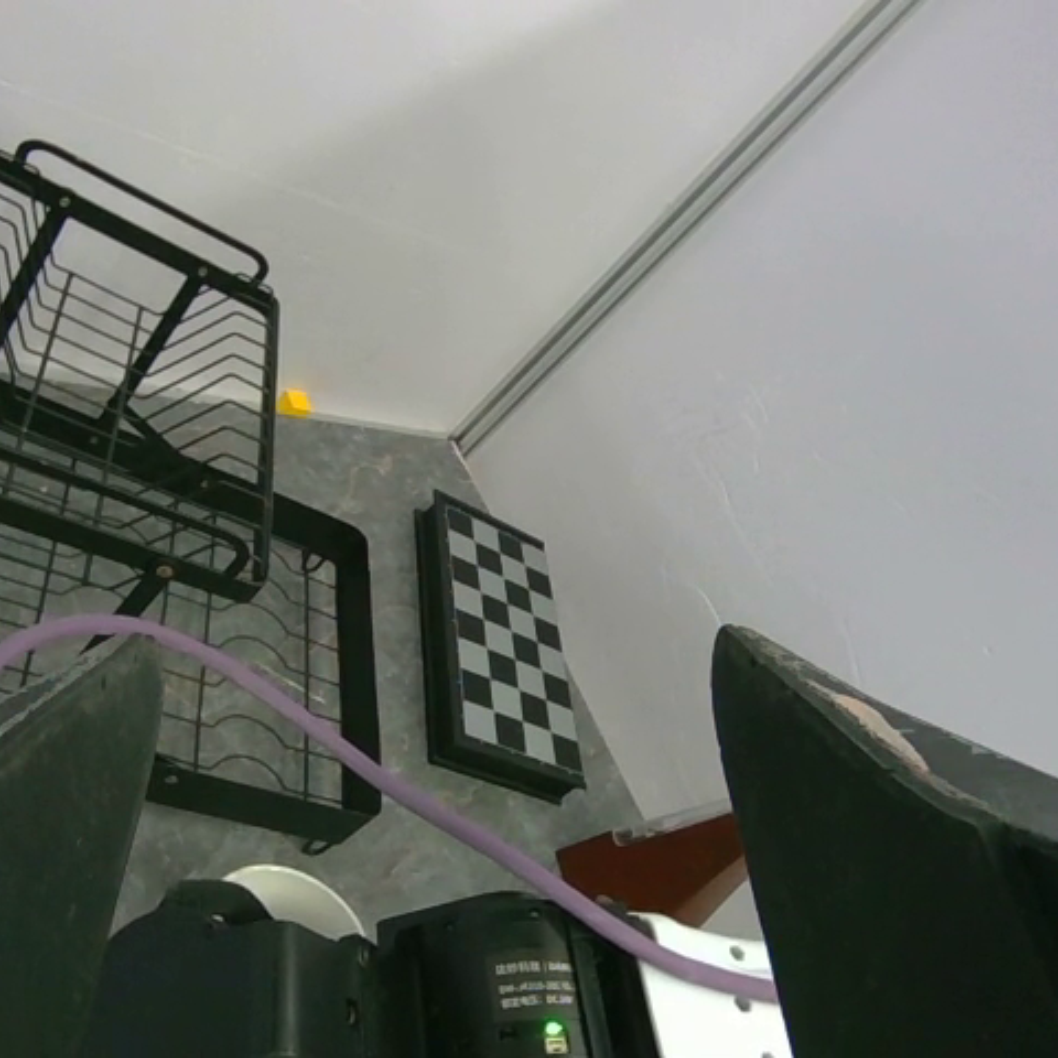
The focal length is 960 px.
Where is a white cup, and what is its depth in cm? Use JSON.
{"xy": [296, 898], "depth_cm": 48.0}
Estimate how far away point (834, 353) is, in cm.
90.9
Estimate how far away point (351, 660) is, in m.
0.802
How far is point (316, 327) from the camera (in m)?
0.965
